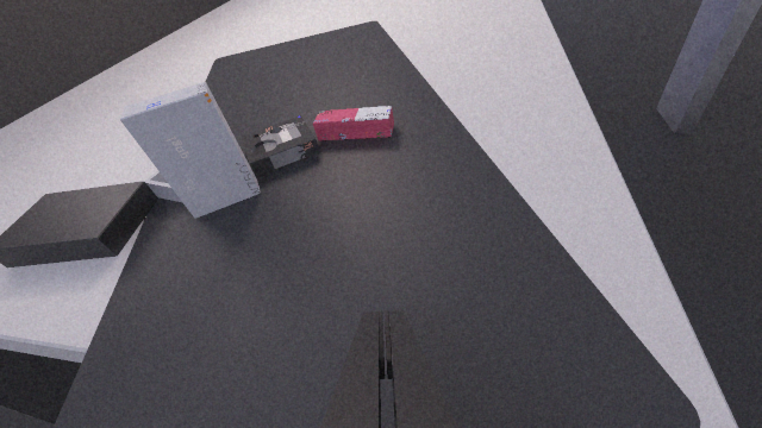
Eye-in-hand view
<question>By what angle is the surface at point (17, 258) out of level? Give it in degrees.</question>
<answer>90</answer>
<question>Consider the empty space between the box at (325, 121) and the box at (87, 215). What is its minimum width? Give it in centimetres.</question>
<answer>16</answer>
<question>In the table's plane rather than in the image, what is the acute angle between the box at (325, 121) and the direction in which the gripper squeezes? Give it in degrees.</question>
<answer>11</answer>
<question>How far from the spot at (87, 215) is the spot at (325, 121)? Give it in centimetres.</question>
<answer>22</answer>
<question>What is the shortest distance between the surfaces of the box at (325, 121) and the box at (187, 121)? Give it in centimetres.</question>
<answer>8</answer>
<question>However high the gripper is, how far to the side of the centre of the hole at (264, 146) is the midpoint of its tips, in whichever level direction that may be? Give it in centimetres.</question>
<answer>25</answer>
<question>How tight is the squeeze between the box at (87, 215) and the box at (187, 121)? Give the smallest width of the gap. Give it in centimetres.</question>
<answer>4</answer>
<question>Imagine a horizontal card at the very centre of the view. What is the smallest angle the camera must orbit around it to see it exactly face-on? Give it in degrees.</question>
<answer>47</answer>
